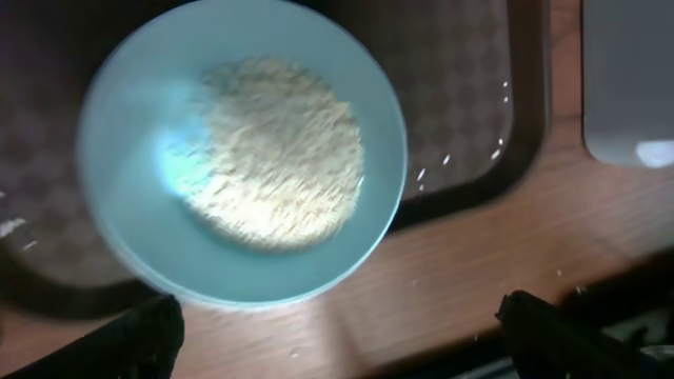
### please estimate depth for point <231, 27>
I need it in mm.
Maybe 130 millimetres.

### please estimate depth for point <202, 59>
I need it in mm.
The camera is 146 millimetres from point <202, 59>.

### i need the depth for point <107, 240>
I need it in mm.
I'd say 169 millimetres.

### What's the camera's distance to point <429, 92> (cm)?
About 18.7 centimetres from the camera.

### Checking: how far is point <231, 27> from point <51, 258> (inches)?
That's roughly 5.6 inches.

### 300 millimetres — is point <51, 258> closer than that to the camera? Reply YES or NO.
YES

